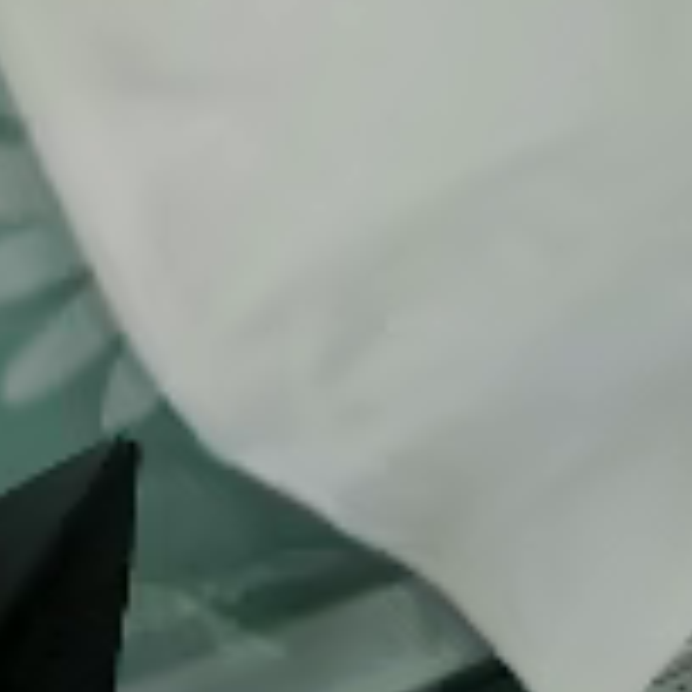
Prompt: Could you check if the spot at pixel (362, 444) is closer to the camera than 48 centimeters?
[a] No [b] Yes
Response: b

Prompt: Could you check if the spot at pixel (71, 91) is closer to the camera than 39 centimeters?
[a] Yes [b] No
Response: a

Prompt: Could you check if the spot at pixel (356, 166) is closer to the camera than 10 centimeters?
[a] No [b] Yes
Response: a

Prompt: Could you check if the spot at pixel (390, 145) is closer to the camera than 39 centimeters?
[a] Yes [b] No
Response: a

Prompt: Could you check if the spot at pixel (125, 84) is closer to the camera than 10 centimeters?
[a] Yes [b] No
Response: b

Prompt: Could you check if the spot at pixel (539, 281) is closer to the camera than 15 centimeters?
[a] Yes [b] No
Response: b

